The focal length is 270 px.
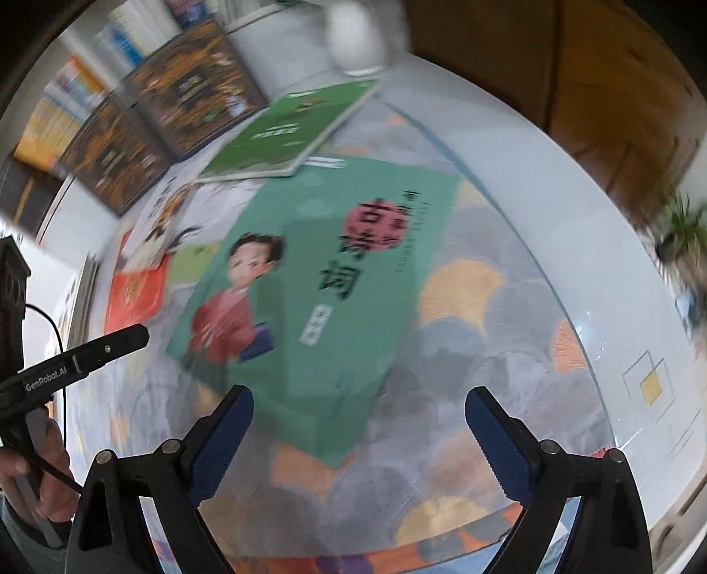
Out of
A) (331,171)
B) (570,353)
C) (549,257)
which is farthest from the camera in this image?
(331,171)

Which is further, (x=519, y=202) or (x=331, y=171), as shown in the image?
(x=331, y=171)

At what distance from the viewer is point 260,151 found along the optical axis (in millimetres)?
275

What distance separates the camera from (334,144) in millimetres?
263

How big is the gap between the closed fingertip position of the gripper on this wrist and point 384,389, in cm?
4.3

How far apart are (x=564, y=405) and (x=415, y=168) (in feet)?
0.747

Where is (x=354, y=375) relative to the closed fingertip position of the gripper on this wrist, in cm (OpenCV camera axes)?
(-0.2, 0.4, 4.6)

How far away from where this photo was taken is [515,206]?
0.615ft

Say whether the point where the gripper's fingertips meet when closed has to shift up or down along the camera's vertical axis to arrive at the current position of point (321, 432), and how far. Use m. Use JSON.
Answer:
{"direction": "down", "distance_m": 0.043}

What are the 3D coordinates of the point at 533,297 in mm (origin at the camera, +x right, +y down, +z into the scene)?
(123, -11, 161)

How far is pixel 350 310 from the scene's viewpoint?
188mm

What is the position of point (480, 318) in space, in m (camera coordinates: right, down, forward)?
(0.082, 0.004, 0.167)

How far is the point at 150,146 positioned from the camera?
338 millimetres

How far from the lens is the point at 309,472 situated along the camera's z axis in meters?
0.162

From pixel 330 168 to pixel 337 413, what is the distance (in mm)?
218

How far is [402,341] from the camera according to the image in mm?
174

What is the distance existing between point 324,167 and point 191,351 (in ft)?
0.693

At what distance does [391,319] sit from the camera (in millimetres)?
180

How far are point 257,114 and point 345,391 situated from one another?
0.479 meters

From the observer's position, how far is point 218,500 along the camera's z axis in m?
0.171

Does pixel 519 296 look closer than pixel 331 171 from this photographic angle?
Yes

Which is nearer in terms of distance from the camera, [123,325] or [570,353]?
[570,353]

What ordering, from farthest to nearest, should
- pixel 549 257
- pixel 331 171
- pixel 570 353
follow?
pixel 331 171
pixel 549 257
pixel 570 353

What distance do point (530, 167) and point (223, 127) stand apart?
1.588 feet

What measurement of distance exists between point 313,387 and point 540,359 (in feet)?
0.504

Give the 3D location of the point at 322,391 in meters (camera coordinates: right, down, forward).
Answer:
(-0.023, 0.053, 0.176)

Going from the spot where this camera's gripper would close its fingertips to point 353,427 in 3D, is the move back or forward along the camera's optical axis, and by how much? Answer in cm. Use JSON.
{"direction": "forward", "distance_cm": 3.5}
